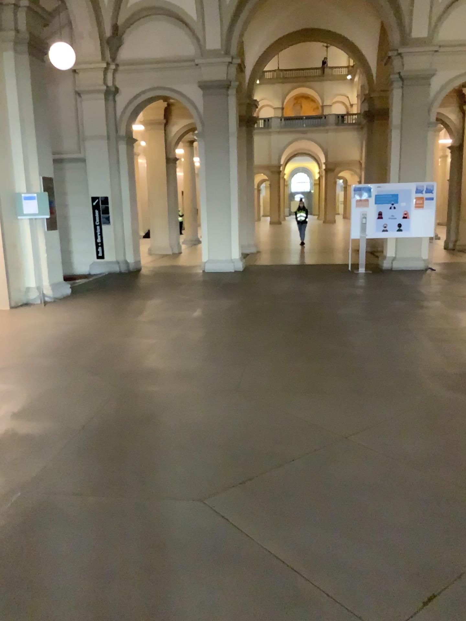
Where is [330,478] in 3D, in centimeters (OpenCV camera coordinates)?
(55, 98, 293)

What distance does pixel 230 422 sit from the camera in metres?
3.71

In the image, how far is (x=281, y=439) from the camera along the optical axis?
343cm

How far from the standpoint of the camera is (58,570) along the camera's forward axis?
2.22 meters

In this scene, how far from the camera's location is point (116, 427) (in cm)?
365

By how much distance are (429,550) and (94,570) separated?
1.47 m

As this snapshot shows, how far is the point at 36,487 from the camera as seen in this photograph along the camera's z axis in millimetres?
2875

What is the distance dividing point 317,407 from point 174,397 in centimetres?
114

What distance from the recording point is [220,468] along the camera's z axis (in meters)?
3.06

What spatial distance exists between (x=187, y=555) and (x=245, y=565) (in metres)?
0.27

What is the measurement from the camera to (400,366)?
4.84 metres

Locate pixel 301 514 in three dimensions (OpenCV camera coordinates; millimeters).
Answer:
(343, 1048, 2582)

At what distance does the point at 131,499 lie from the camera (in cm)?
274

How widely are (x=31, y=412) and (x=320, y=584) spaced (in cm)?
264

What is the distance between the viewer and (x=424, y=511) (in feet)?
8.53

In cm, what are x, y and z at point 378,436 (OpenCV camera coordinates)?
(97, 88, 344)
